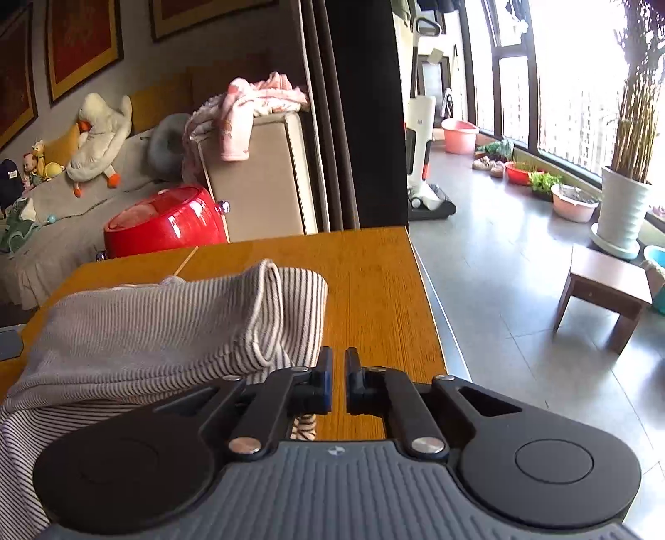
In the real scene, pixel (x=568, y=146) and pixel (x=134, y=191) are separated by 2881 mm, point to point.
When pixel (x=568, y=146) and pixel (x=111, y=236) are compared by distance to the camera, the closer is pixel (x=111, y=236).
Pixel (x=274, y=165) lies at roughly 709 mm from the camera.
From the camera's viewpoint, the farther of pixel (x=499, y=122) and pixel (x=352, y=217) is pixel (x=499, y=122).
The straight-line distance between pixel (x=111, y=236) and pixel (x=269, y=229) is 422 mm.
